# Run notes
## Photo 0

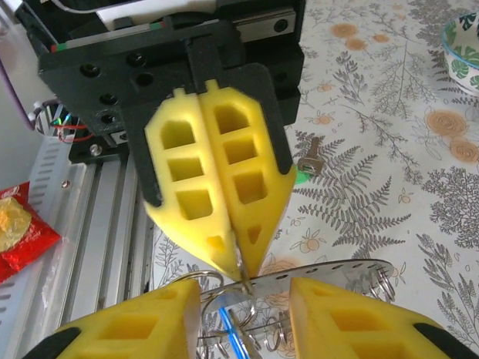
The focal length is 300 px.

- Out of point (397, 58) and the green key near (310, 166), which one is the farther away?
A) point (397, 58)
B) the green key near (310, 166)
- A
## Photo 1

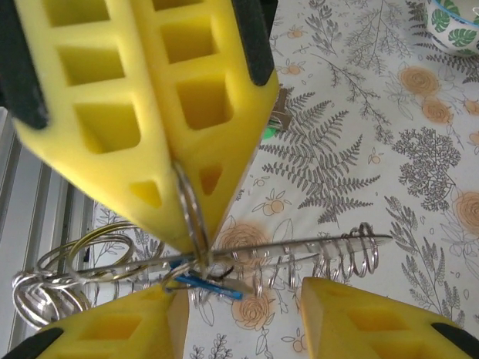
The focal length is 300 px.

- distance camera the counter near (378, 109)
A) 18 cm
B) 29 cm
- B
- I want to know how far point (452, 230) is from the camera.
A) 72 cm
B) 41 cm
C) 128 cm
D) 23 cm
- D
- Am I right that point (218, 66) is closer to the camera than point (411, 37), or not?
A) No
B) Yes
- B
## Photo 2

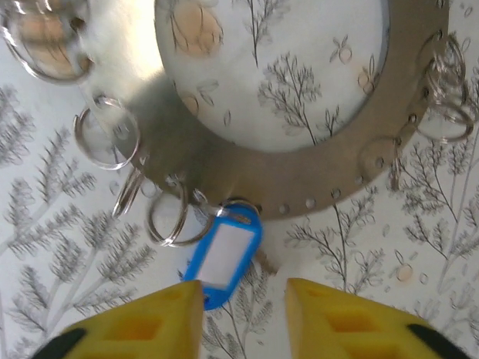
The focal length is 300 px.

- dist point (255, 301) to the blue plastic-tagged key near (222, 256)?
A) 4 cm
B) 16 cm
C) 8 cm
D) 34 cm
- A
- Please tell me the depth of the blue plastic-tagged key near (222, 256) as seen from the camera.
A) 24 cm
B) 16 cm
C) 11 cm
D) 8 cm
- C
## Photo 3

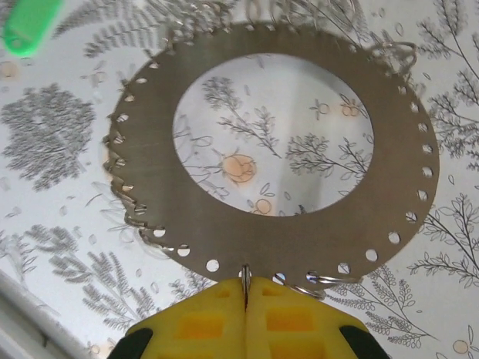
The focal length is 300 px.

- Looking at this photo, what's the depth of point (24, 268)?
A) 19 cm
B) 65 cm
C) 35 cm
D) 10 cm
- A
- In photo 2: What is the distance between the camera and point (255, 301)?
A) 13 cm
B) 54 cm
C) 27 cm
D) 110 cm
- A
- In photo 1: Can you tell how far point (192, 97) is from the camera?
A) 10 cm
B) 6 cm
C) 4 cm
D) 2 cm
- B
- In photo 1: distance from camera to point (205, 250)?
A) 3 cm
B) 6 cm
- B
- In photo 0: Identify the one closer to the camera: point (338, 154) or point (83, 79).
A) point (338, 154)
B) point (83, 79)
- B
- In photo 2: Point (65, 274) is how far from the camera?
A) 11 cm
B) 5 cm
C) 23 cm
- A
